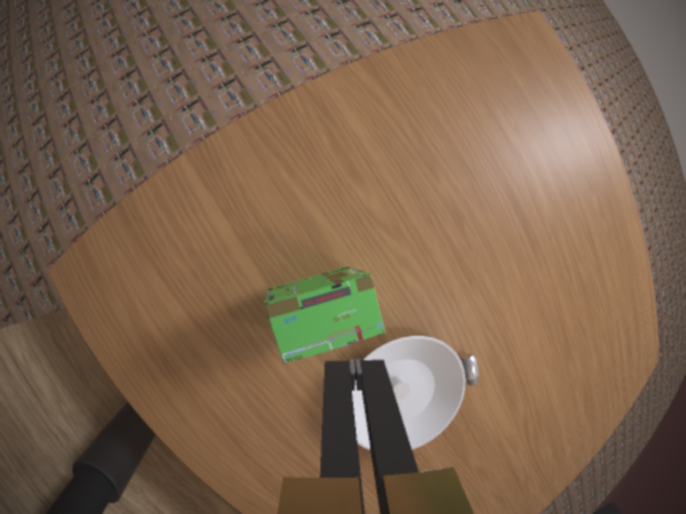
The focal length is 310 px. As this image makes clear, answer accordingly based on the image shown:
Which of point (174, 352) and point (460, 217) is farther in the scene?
point (460, 217)

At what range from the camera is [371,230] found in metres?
0.362

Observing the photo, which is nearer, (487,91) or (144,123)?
(487,91)

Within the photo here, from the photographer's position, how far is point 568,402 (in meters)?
0.456

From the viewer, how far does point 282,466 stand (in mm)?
349

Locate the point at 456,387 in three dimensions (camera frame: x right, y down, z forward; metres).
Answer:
(0.151, 0.175, 0.373)

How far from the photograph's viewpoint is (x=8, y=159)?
3.038ft

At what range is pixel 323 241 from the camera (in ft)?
1.151

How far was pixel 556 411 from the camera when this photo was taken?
17.68 inches

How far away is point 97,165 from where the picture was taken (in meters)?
1.071

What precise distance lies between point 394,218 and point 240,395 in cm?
28.4

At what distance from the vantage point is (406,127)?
0.367 metres

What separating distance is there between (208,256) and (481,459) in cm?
52.6

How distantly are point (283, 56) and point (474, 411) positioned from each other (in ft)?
4.936

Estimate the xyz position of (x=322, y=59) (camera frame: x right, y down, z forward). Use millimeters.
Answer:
(-98, -930, 1261)

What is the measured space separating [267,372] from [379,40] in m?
1.596

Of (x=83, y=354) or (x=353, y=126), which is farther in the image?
(x=83, y=354)
